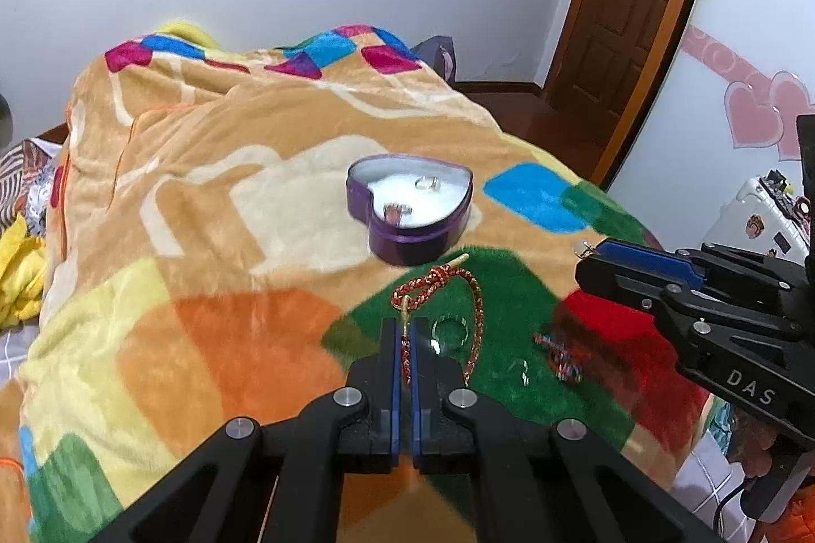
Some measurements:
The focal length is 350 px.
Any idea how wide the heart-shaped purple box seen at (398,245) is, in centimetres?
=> 9.4 centimetres
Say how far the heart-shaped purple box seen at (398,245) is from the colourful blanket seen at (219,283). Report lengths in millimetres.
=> 119 millimetres
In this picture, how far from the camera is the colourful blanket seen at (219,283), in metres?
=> 0.189 metres
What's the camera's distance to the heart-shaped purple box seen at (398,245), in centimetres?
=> 23.2 centimetres
